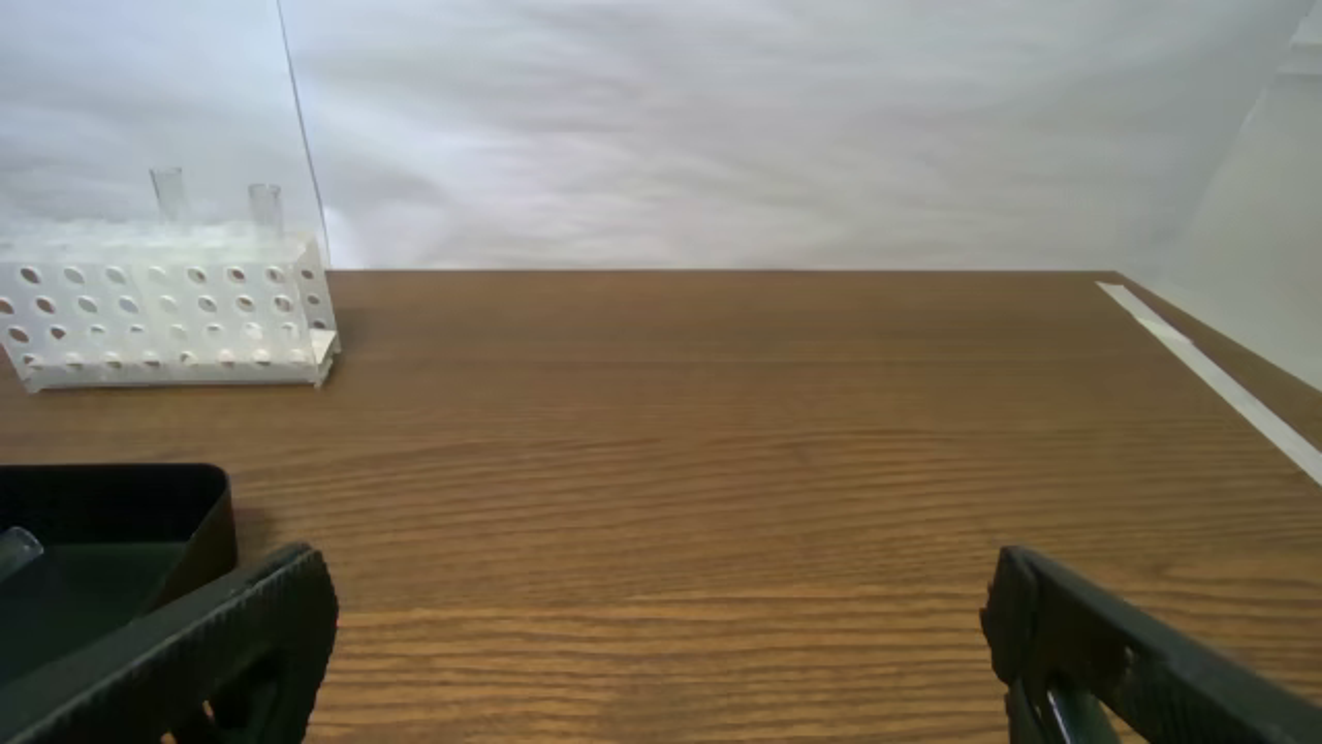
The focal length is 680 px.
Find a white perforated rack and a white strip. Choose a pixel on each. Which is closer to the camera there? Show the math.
White perforated rack: at (145, 302), depth ≈ 40.6 cm
White strip: at (1254, 412), depth ≈ 48.2 cm
Depths: 40.6 < 48.2
Closer: white perforated rack
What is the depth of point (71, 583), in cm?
29.8
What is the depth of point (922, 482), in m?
0.394
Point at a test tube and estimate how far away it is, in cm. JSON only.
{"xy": [168, 176], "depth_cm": 53.2}
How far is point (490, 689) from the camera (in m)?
0.270
